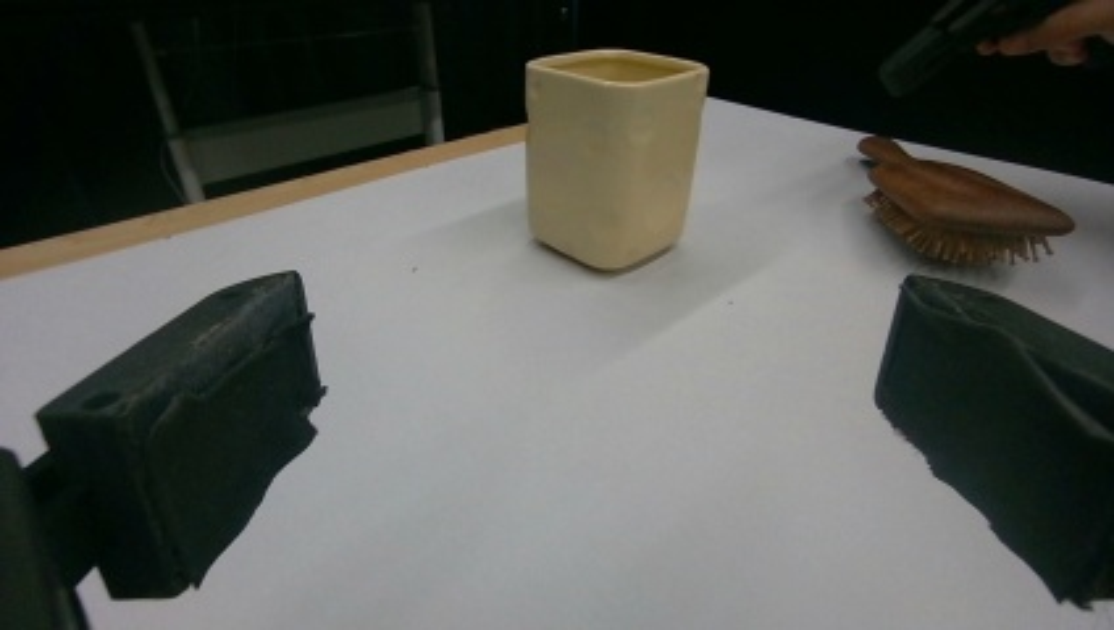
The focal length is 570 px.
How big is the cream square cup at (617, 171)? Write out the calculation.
Real size ≈ 13.7 cm
Opposite edges: (617, 51), (617, 269)
Size in the image = 269 - 51 = 218 px
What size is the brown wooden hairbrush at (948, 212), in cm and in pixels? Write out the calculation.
Real size ≈ 12.7 cm
Opposite edges: (875, 185), (1050, 251)
Size in the image = √((1050 - 875)² + (251 - 185)²) = 187 px
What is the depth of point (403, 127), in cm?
184.1
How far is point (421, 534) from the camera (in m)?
0.19
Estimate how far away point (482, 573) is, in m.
0.18
